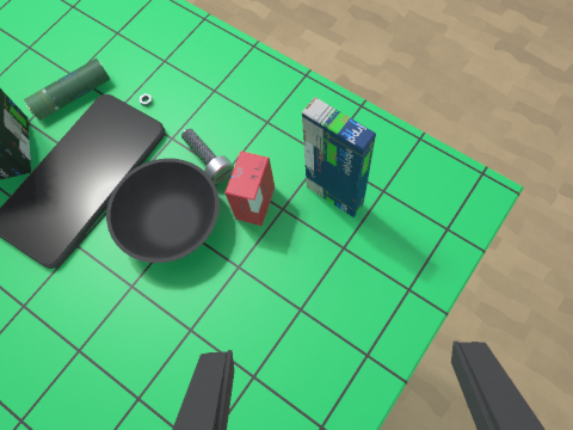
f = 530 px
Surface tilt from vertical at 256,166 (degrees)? 90°
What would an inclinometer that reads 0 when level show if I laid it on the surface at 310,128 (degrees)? 90°
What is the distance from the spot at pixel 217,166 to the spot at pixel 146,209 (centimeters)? 6.8 cm
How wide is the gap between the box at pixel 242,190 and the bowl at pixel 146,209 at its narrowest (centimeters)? 0.8 cm
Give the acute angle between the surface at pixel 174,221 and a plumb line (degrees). 90°
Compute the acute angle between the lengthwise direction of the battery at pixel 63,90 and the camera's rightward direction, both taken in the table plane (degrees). 36°
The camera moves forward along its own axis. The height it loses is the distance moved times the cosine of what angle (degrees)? 22°
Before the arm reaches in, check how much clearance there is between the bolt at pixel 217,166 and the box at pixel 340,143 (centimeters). 6.0 cm
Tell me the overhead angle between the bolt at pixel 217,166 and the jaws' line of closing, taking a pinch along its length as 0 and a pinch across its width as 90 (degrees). 52°
